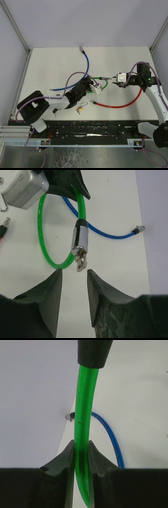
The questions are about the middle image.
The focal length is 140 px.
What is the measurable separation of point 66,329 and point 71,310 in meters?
0.047

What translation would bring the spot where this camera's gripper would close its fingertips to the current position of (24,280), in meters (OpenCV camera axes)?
(-0.130, 0.043, 0.165)

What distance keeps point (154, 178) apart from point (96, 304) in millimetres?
720

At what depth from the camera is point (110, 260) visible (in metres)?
0.493

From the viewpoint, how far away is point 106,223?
516 mm

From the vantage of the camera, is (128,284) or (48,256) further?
(128,284)

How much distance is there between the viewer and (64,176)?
187 mm

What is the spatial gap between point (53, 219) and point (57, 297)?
0.313 metres

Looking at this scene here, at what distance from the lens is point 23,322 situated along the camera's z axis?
48mm

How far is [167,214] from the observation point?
1.859ft

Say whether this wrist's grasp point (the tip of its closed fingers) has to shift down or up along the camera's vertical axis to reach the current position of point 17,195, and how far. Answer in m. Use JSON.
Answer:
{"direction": "up", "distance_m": 0.075}

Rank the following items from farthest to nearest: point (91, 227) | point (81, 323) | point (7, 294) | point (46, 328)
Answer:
point (91, 227), point (81, 323), point (7, 294), point (46, 328)

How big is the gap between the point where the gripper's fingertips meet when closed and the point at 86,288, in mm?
276

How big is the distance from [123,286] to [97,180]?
413 millimetres

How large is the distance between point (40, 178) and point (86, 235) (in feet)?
0.292

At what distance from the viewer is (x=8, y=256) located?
0.996 feet

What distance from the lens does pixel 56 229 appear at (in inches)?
15.35

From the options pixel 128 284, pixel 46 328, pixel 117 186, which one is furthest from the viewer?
pixel 117 186

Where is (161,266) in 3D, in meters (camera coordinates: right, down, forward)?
(0.313, 0.052, 0.568)

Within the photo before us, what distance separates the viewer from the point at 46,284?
98 mm

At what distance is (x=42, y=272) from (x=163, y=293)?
18.99 inches

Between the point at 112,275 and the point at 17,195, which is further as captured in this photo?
the point at 112,275

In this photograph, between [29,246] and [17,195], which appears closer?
[17,195]

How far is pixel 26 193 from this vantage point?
0.412 feet

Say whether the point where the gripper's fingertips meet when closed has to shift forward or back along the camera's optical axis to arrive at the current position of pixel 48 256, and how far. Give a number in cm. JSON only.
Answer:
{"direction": "forward", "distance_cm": 18.0}

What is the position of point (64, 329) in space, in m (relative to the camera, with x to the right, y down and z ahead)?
(-0.050, 0.197, 0.348)

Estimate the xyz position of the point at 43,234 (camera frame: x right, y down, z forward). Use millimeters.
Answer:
(-110, -51, 363)
